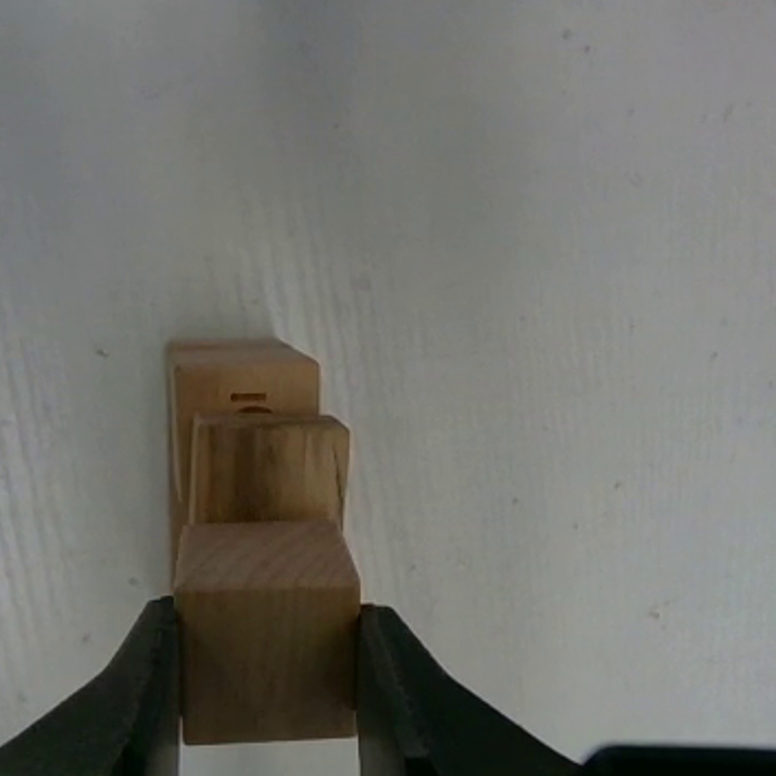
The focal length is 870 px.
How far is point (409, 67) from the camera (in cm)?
20.9
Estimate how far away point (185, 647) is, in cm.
11.8
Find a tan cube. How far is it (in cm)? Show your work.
Location: (267, 596)
Edges: (264, 524), (274, 739)
Apparent span = √((274 - 264)² + (739 - 524)²) = 215 px
True span ≈ 3.6 cm
Depth = focal length × true span / apparent span = 870 × 3.6 / 215 = 14.6 cm
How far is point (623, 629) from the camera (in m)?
0.26
